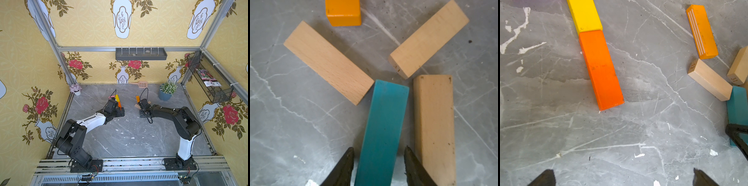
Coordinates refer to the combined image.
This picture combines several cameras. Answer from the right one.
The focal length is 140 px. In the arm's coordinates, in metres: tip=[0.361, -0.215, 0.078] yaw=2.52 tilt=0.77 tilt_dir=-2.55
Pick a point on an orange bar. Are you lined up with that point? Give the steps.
Orange bar: pixel (601, 69)
Where the gripper would land if it went straight down: (601, 160)
Offset right in the image ≈ -0.006 m
Offset up in the image ≈ 0.096 m
Image right, in the arm's axes = (cos(yaw), sin(yaw)) = (cos(2.52), sin(2.52)) = (-0.813, 0.582)
Image up, in the arm's axes = (-sin(yaw), cos(yaw)) = (-0.582, -0.813)
Move = offset right · image right + offset up · image up = -0.006 · (-0.813, 0.582) + 0.096 · (-0.582, -0.813) = (-0.051, -0.082) m
Goal = tip + move = (0.361, -0.215) + (-0.051, -0.082) = (0.310, -0.297) m
Distance to move = √((-0.051)² + (-0.082)²) = 0.097 m
Lined up (within 0.02 m)? 0.097 ≥ 0.02, so no
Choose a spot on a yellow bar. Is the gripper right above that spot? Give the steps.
Yellow bar: pixel (582, 2)
Where the gripper would land if it went straight down: (601, 160)
Offset right in the image ≈ -0.032 m
Offset up in the image ≈ 0.174 m
Image right, in the arm's axes = (cos(yaw), sin(yaw)) = (cos(2.52), sin(2.52)) = (-0.813, 0.582)
Image up, in the arm's axes = (-sin(yaw), cos(yaw)) = (-0.582, -0.813)
Move = offset right · image right + offset up · image up = -0.032 · (-0.813, 0.582) + 0.174 · (-0.582, -0.813) = (-0.075, -0.160) m
Goal = tip + move = (0.361, -0.215) + (-0.075, -0.160) = (0.286, -0.375) m
Distance to move = √((-0.075)² + (-0.160)²) = 0.177 m
Lined up (within 0.02 m)? 0.177 ≥ 0.02, so no
